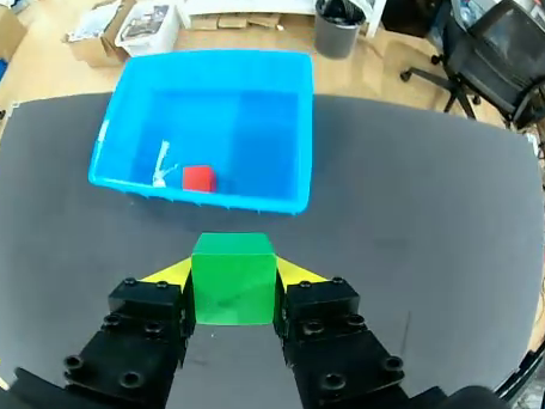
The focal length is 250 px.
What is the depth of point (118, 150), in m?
0.281
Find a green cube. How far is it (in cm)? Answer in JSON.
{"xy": [233, 266], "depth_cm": 10.6}
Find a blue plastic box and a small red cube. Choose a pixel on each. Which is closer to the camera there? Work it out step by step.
Blue plastic box: pixel (231, 110), depth: about 31.2 cm
Small red cube: pixel (200, 177), depth: about 25.8 cm
Compare the depths: 25.8 < 31.2
Closer: small red cube
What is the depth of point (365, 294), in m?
0.230
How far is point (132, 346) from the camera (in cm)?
6.3
